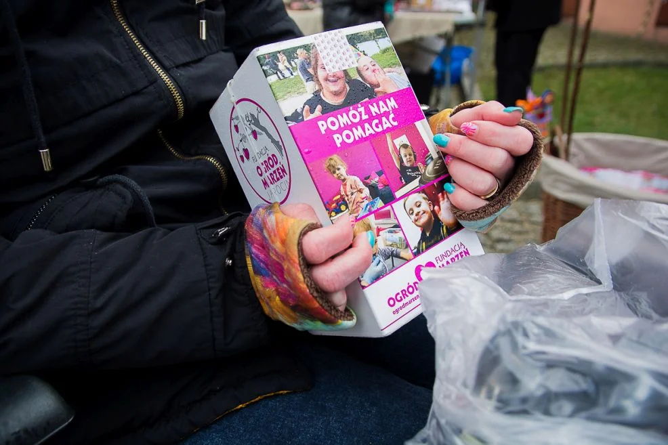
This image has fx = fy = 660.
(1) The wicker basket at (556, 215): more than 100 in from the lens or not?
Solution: No
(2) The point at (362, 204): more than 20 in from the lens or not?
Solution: Yes
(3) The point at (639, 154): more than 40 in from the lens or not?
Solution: Yes
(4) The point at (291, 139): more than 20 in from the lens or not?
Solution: Yes
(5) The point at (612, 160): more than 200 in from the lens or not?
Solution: No
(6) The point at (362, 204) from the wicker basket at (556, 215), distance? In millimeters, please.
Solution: ~1044 mm
